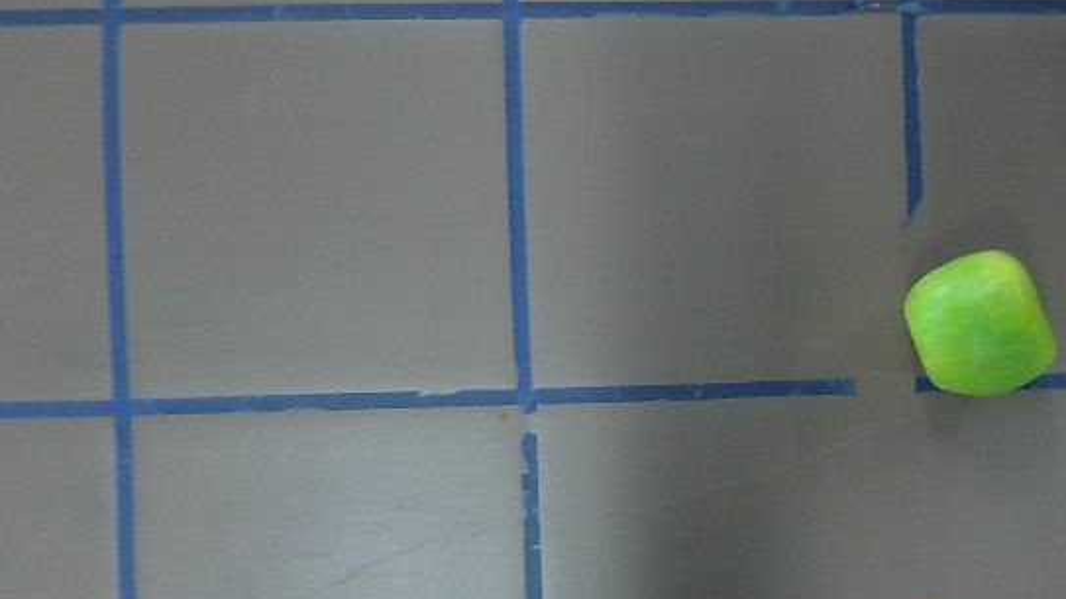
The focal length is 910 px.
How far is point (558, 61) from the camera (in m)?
0.553
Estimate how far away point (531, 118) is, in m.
0.551
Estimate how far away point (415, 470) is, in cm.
54.3
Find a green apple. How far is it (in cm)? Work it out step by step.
Pixel: (984, 338)
Edges: (953, 259), (1004, 391)
Span in pixels = √((1004 - 953)² + (391 - 259)²) = 142 px
Actual span ≈ 8.0 cm
Depth = focal length × actual span / span in pixels = 910 × 8.0 / 142 = 51.3 cm
